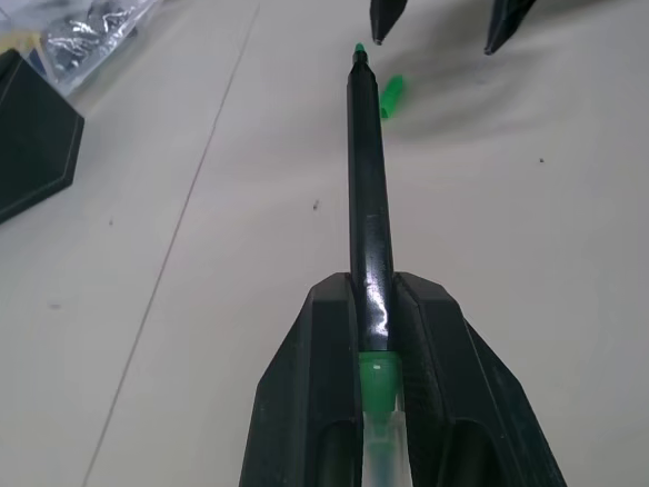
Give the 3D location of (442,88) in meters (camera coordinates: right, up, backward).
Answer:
(0.071, 0.094, -0.265)

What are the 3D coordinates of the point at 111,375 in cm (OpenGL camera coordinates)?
(-11.9, -7.4, -24.4)

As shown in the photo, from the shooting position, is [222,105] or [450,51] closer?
[450,51]

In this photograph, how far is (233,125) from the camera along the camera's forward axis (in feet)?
1.154

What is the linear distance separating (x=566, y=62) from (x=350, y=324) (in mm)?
237

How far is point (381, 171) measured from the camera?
11.2cm

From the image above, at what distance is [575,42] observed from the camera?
244 mm

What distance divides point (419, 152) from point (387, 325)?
171mm

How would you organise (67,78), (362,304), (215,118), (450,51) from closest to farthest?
(362,304)
(450,51)
(215,118)
(67,78)

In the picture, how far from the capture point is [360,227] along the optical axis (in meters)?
0.103

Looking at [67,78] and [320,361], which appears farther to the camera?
[67,78]

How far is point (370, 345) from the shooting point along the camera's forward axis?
86mm

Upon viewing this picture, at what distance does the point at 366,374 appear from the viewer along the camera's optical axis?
0.081 m

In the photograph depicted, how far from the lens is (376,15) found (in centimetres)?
25.1

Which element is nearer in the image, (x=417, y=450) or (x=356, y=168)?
(x=417, y=450)

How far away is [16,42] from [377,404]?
0.663 metres

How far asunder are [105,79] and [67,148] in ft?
0.536

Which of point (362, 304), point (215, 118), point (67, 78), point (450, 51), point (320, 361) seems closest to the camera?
point (320, 361)

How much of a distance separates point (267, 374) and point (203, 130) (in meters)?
0.332

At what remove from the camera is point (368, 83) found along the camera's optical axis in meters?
0.127

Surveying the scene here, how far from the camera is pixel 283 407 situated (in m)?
0.063

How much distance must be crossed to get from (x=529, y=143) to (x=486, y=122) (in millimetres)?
29

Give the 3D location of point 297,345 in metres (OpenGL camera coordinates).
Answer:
(-0.004, -0.017, -0.073)
